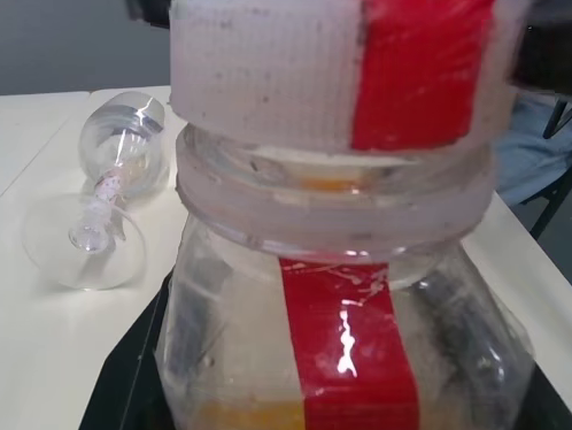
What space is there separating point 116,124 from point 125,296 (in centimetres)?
16.0

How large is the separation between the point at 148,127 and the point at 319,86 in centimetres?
35.0

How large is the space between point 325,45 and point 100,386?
0.06 metres

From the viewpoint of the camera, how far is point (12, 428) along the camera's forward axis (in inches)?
7.88

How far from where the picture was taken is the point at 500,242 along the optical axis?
0.32 m

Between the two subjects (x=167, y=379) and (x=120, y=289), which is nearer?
(x=167, y=379)

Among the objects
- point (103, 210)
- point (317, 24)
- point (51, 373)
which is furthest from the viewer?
point (103, 210)

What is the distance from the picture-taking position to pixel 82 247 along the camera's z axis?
11.66 inches

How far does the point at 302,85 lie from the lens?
0.06 m

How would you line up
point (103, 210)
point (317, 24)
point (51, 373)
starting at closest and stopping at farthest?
1. point (317, 24)
2. point (51, 373)
3. point (103, 210)

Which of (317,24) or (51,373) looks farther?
(51,373)

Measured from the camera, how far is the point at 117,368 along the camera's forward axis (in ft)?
0.21

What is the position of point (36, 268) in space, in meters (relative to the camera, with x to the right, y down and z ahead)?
(-0.166, 0.035, 0.290)

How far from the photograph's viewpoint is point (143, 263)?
28.9 centimetres

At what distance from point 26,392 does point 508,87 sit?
0.802ft

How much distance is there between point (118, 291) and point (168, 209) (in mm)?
83

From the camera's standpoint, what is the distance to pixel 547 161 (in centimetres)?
100.1

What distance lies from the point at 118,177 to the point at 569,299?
31.3 cm

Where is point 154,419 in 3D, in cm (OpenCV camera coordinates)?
(-1.8, 2.8, 5.9)

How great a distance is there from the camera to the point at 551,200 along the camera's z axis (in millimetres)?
1088

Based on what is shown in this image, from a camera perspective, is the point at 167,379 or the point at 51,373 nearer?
the point at 167,379

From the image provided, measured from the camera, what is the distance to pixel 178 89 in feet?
0.21

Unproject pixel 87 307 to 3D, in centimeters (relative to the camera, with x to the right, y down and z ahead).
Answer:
(-11.8, 5.5, 26.2)
